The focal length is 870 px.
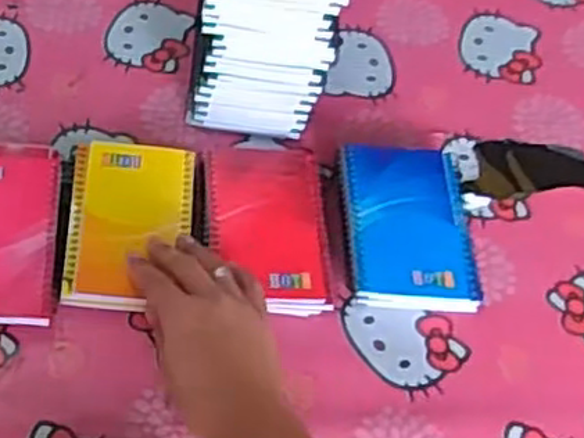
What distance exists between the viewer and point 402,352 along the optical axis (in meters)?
0.655

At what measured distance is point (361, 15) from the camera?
83.0cm

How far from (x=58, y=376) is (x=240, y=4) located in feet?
0.928

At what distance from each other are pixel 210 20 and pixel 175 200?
5.40 inches

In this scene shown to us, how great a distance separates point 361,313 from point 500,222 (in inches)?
5.89

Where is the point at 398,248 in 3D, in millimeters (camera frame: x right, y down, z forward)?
(77, 21, 674)

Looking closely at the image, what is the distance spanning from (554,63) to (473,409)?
35.8 centimetres

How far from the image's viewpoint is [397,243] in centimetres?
67.6

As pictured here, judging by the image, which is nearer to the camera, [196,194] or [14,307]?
[14,307]

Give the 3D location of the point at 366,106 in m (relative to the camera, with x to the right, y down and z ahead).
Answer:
(0.063, -0.099, 0.774)

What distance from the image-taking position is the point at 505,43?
0.844 metres

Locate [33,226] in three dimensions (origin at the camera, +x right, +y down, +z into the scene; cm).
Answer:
(-18.9, 0.6, 62.1)

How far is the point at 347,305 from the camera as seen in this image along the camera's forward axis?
0.666 meters

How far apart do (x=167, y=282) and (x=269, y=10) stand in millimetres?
199

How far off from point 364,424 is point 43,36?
1.364 ft

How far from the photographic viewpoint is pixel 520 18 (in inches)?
34.24

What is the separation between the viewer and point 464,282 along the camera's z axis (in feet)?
2.212

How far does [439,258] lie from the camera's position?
67.6 centimetres

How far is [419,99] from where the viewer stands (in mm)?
790
